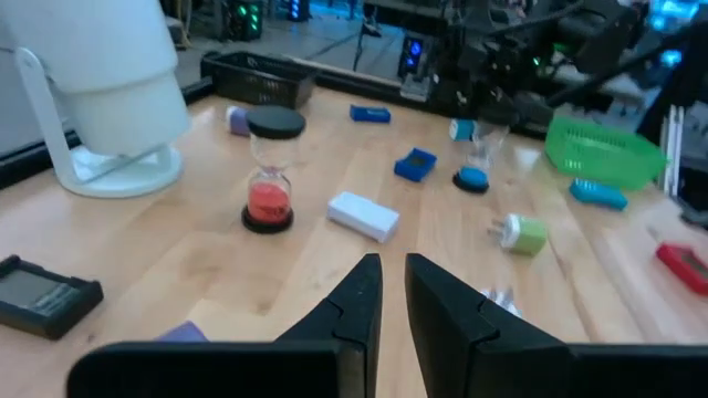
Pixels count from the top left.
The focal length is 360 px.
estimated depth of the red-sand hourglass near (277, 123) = 26.3 centimetres
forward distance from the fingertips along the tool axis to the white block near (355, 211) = 21.1 centimetres
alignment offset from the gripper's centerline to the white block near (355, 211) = 1.2 centimetres left / 6.5 centimetres down
